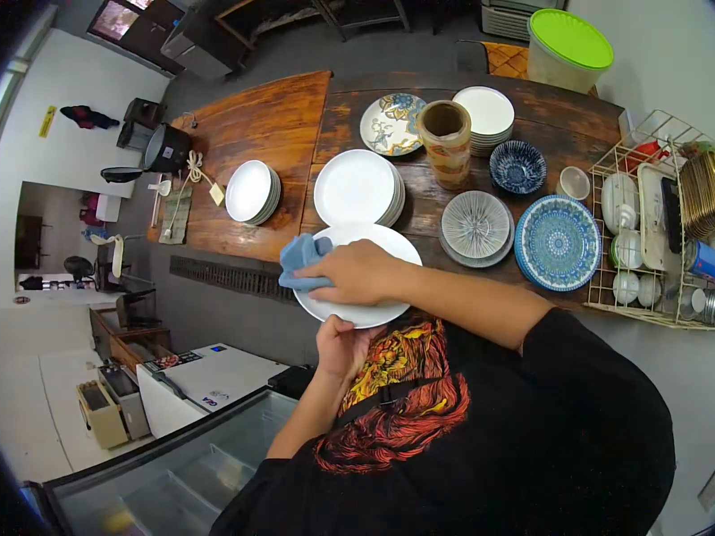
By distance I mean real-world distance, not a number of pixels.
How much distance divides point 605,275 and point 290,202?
1055 millimetres

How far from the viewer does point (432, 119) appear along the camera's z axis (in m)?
0.44

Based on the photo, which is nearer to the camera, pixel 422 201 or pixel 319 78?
pixel 422 201

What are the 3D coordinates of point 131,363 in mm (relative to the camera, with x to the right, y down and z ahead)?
(-1884, 776, 1594)

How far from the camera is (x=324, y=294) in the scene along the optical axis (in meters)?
0.39

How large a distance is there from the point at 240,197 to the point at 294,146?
10.46 inches

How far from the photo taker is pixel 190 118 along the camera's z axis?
3.911 feet

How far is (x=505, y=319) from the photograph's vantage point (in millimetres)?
317

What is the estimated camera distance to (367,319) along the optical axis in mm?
396

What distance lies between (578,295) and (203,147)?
5.294ft

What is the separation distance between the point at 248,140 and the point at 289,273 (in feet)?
2.83

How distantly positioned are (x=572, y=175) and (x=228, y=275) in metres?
2.12

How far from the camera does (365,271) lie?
36.8 cm

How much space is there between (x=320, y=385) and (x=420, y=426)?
204mm

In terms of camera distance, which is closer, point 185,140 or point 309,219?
point 309,219

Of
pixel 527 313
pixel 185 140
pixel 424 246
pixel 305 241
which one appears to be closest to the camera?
pixel 527 313

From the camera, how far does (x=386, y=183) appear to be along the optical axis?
25.41 inches

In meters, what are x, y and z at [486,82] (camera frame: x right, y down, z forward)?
(0.436, -0.657, 0.725)

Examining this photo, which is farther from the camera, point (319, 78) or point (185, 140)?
point (185, 140)

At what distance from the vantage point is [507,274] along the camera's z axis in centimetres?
67.1

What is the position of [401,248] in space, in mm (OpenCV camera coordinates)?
(75, -34, 470)

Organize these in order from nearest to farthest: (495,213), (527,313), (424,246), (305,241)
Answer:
1. (527,313)
2. (305,241)
3. (495,213)
4. (424,246)

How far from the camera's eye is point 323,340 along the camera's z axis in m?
0.38
